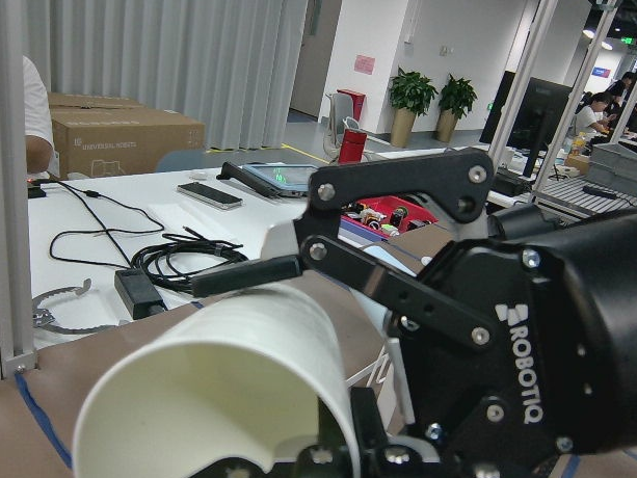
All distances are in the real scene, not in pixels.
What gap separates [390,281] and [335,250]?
20mm

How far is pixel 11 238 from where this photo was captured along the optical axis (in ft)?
1.378

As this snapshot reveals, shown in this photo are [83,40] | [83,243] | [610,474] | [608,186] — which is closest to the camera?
[610,474]

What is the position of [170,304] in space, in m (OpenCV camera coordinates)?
(-0.239, 0.107, 0.778)

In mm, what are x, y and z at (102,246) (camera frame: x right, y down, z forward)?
(-409, 15, 910)

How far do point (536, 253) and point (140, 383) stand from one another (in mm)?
137

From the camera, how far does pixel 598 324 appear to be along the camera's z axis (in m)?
0.137

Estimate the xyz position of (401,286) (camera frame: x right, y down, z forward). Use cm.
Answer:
(2.6, 1.5, 15.2)

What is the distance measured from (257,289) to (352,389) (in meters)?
0.055

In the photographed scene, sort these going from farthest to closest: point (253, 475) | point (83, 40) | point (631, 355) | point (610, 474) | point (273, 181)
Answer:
point (83, 40) → point (273, 181) → point (610, 474) → point (631, 355) → point (253, 475)

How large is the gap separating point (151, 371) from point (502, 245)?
12.7 centimetres

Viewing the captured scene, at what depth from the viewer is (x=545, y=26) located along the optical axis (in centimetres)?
119.0

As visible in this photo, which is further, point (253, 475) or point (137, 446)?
point (137, 446)

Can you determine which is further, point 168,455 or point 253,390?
point 253,390

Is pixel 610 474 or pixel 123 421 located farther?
pixel 610 474

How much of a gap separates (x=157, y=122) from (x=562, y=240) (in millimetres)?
3079

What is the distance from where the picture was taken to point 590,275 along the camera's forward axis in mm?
142

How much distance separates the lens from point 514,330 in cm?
15.7

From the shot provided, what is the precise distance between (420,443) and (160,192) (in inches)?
46.45

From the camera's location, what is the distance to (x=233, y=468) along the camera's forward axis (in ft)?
0.341

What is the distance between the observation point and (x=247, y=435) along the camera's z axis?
18.6 centimetres

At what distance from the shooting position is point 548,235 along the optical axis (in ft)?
0.530

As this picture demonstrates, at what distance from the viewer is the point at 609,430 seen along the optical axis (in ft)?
0.459
